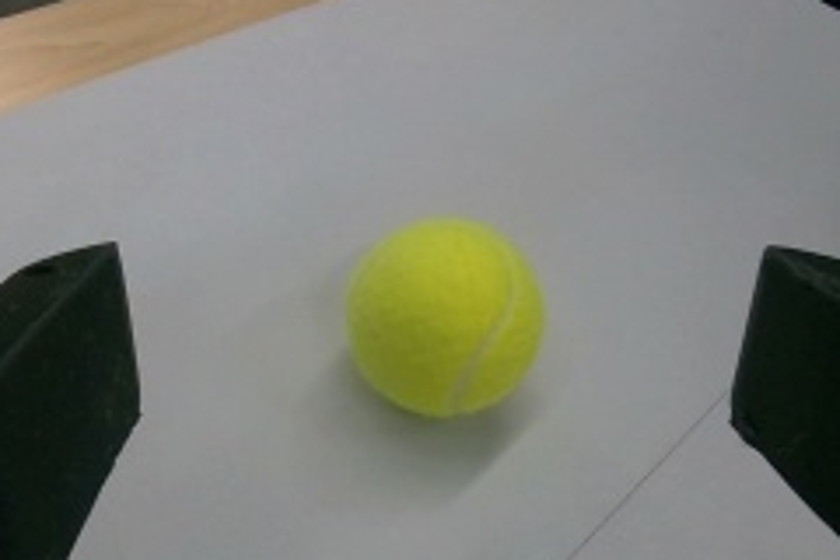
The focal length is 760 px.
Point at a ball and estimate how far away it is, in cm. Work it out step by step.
Pixel: (446, 316)
Endpoints: (446, 218), (446, 418)
Span in pixels = 418 - 218 = 200 px
True span ~ 6.4 cm
Distance = focal length * true span / span in pixels = 760 * 6.4 / 200 = 24.3 cm
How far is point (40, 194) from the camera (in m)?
0.306
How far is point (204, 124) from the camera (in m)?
0.346
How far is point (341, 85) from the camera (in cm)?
37.8
